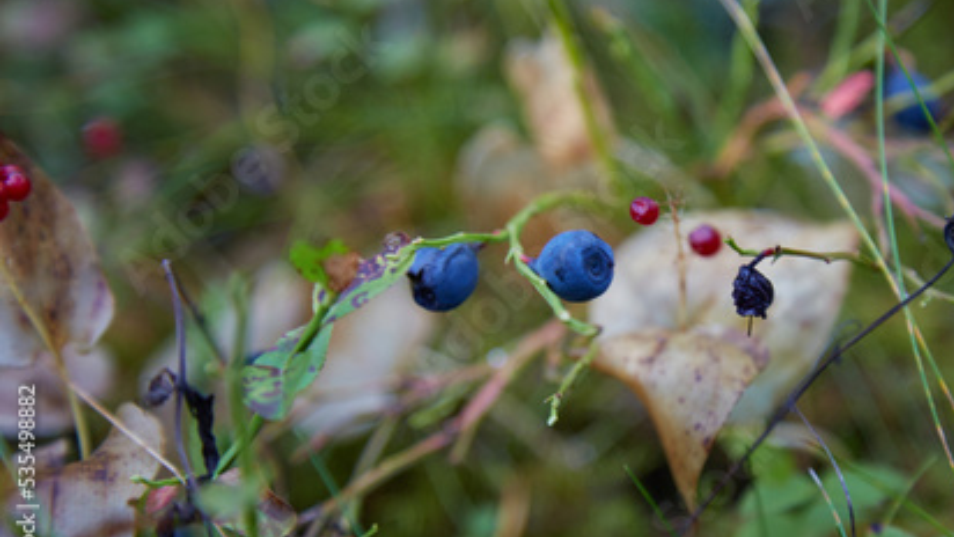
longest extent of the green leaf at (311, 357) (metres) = 0.02
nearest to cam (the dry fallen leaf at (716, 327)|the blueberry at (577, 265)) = blueberry
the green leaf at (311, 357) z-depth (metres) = 0.12
